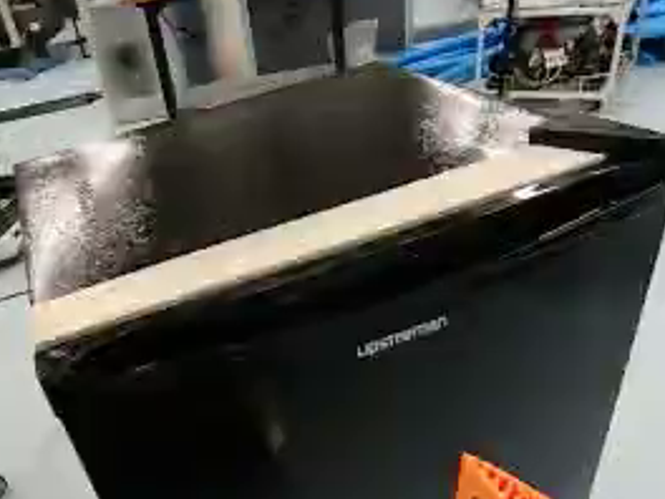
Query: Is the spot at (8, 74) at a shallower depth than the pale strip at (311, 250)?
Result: No.
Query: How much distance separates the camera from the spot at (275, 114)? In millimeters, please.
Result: 654 millimeters.
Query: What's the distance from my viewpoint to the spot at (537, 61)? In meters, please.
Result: 2.913 meters.
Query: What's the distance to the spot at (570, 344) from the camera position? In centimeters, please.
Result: 51.4 centimeters.
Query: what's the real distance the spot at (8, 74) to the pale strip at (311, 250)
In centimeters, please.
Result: 628.9 centimeters.
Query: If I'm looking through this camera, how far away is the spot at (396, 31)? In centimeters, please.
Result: 346.3 centimeters.
